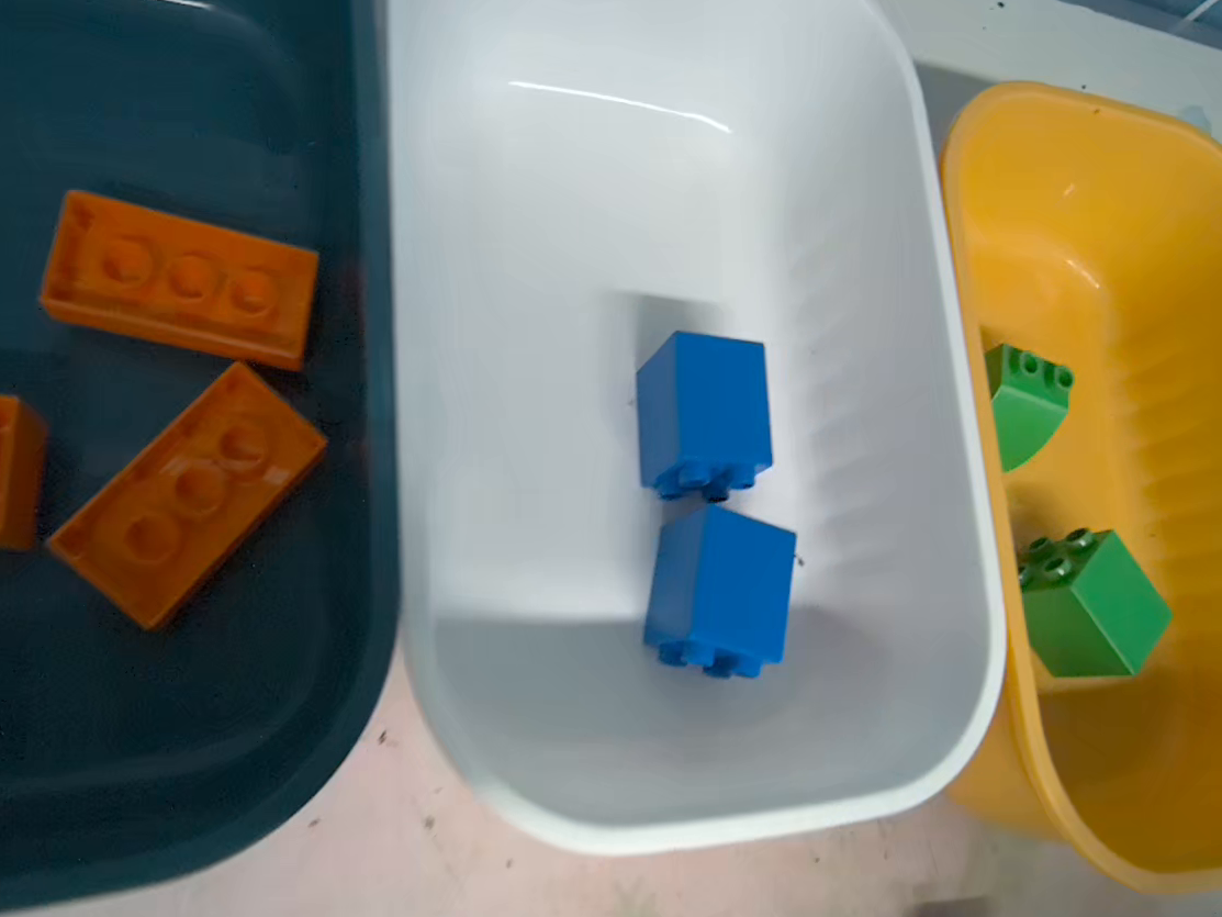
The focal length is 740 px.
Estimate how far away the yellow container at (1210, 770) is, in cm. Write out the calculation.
Physical size ≈ 25.0 cm
Opposite edges: (1163, 118), (1173, 891)
Apparent size = sqrt((1173 - 1163)^2 + (891 - 118)^2) = 773 px
Distance from the camera = focal length * physical size / apparent size = 740 * 25.0 / 773 = 23.9 cm
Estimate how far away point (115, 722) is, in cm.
18.9
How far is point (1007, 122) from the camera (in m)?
0.261
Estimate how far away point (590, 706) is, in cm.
22.9
